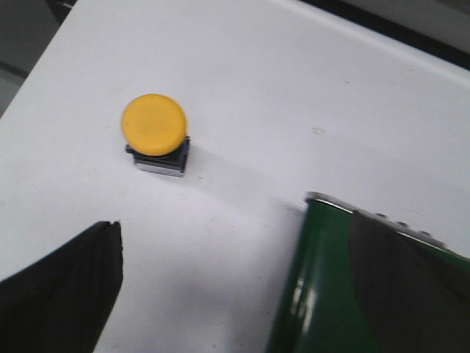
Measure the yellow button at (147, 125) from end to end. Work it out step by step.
True size ≈ 3.7 cm
Opposite edges: (122, 125), (186, 125)
Apparent size = 186 - 122 = 64 px
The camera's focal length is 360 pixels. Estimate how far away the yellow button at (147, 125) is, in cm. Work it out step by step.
Distance = focal length × true size / apparent size = 360 × 3.7 / 64 = 20.8 cm
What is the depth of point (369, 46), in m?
0.33
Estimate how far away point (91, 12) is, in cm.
31.1
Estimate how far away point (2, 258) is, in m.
0.25
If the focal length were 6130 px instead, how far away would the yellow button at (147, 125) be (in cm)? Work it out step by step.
Distance = focal length × true size / apparent size = 6130 × 3.7 / 64 = 354.4 cm
